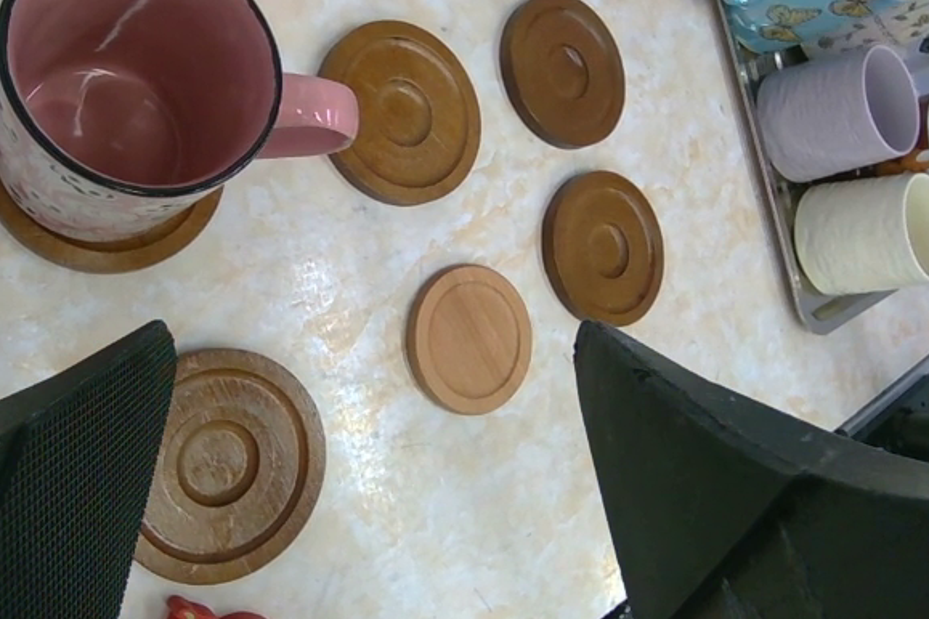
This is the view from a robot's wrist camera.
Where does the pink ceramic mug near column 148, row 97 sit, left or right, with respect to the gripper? left
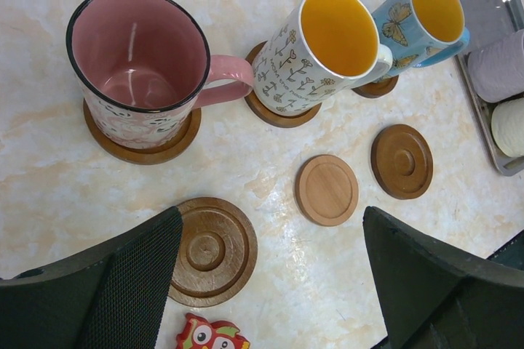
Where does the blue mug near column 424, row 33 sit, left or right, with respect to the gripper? right
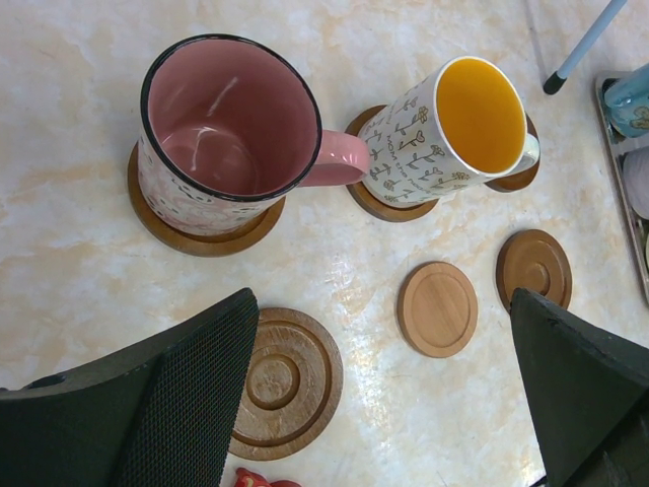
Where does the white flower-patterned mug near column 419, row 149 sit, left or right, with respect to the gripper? right
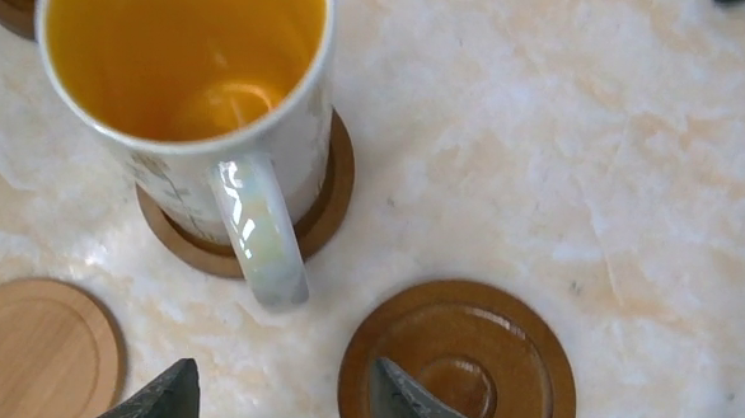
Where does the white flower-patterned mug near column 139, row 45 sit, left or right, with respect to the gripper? left
